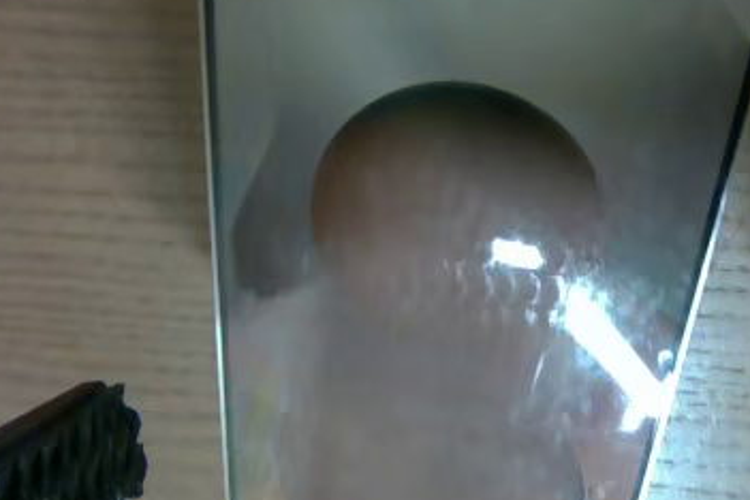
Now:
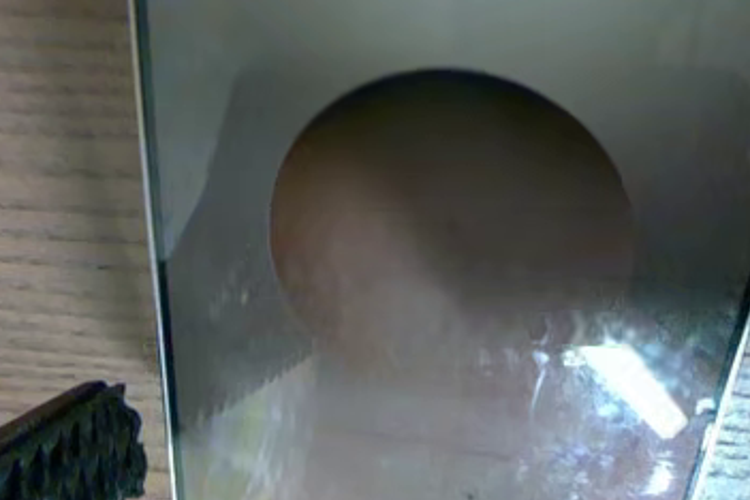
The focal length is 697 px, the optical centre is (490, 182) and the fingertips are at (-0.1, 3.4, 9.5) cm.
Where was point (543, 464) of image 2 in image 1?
[534, 409]
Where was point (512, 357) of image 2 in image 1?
[507, 316]
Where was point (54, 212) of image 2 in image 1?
[127, 197]
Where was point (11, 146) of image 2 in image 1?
[94, 143]
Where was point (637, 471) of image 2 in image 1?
[611, 411]
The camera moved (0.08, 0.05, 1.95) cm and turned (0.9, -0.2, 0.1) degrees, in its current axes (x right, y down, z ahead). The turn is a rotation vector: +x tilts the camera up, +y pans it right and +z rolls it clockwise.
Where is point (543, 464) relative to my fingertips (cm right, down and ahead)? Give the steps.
Match in image 1: (534, 409)
Lens distortion: small
Corrected for the turn = (534, 409) rotated by (-0.9, 0.2, -0.1) degrees = (537, 421)
Parallax in y = 421 - 464 = -43 px
Pixels from centre = 421 - 182 = 239 px
Depth = (focal length · move down - pixels from centre · move ahead) / parallax = (697 · 0.05 - 239 · 1.95) / (-43) = (34.85 - 466.05) / (-43) = -431.2 / (-43) = 10.0 cm
Right of the camera = (x - centre x) · depth / focal length = (543 - 490) · 10.0 / 697 = 0.8 cm
Down from the camera = (y - centre y) · depth / focal length = (464 - 182) · 10.0 / 697 = 4.0 cm
From the fingertips = (right, down, depth) - fingertips = (0.8, 4.0, 10.0) - (-0.1, 3.4, 9.5) = (0.9, 0.6, 0.5) cm
Would closing now pinch that exact spot? yes
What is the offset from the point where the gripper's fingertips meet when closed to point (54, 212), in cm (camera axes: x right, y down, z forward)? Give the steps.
Match in image 1: (127, 197)
Lens distortion: small
Corrected for the turn = (127, 197) rotated by (-0.9, 0.2, -0.1) degrees = (130, 209)
Parallax in x = 130 - 54 = 76 px
Pixels from centre = 130 - 490 = -360 px
Depth = (focal length · move right - pixels from centre · move ahead) / parallax = (697 · 0.08 - (-360) · 1.95) / 76 = (55.76 - (-702)) / 76 = 757.76 / 76 = 10.0 cm
Right of the camera = (x - centre x) · depth / focal length = (54 - 490) · 10.0 / 697 = -6.3 cm
Down from the camera = (y - centre y) · depth / focal length = (212 - 182) · 10.0 / 697 = 0.4 cm
From the fingertips = (right, down, depth) - fingertips = (-6.3, 0.4, 10.0) - (-0.1, 3.4, 9.5) = (-6.2, -3.0, 0.5) cm
Would closing now pinch that exact spot? no
